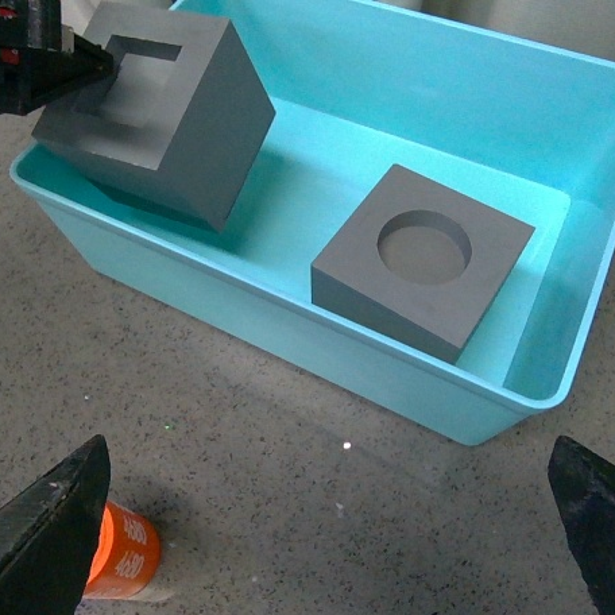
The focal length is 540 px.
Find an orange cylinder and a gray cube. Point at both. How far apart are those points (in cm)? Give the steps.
Orange cylinder: pixel (126, 563), depth ≈ 25.0 cm
Gray cube: pixel (416, 266), depth ≈ 29.8 cm
Gap across the image ≈ 20.7 cm
Depth gap = 29.8 − 25.0 = 4.8 cm
Total distance = √(gap across the image² + depth gap²) = √(20.7² + 4.8²) = 21.2 cm
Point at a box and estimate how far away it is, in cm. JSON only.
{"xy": [376, 86], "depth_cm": 41.2}
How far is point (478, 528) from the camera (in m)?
0.299
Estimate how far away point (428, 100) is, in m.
0.400
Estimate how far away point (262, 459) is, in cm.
32.5
